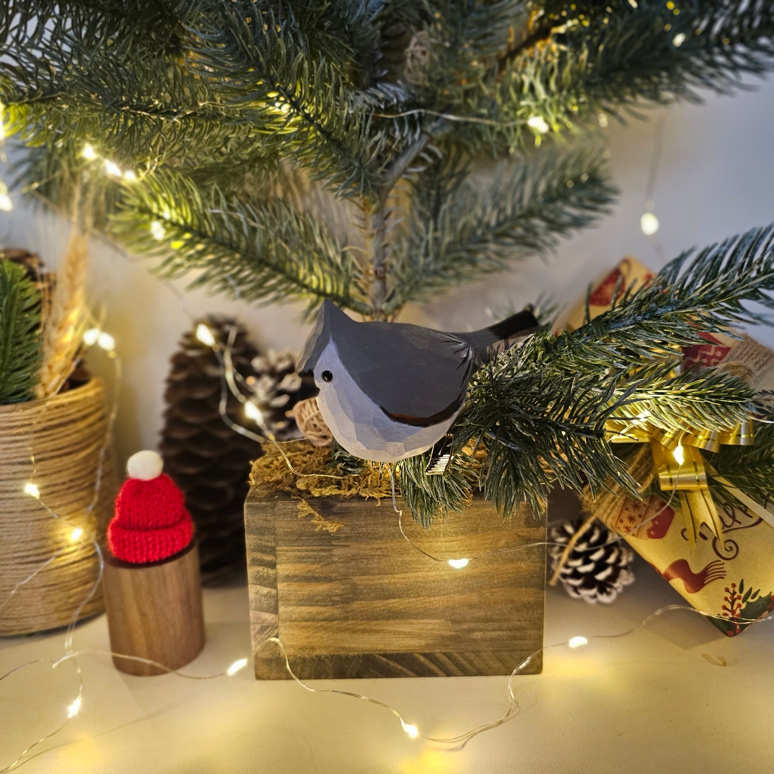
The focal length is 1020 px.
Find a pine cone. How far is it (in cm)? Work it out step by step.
Pixel: (209, 448)
Edges: (204, 320), (218, 583)
Size in the image = √((218 - 204)² + (583 - 320)²) = 263 px
Real size ≈ 13.3 cm
Distance = focal length · real size / size in the image = 1020 · 13.3 / 263 = 51.6 cm
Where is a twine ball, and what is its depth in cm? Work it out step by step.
Pixel: (312, 422)
Edges: (299, 400), (324, 445)
Size in the image = √((324 - 299)² + (445 - 400)²) = 51 px
Real size ≈ 2.1 cm
Distance = focal length · real size / size in the image = 1020 · 2.1 / 51 = 42.0 cm
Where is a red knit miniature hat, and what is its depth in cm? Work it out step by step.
Pixel: (149, 514)
Edges: (148, 561), (149, 451)
Size in the image = √((149 - 148)² + (561 - 451)²) = 110 px
Real size ≈ 4.6 cm
Distance = focal length · real size / size in the image = 1020 · 4.6 / 110 = 42.7 cm
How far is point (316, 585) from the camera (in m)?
0.414
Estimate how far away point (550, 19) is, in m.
0.462
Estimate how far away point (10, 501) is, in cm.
44.6
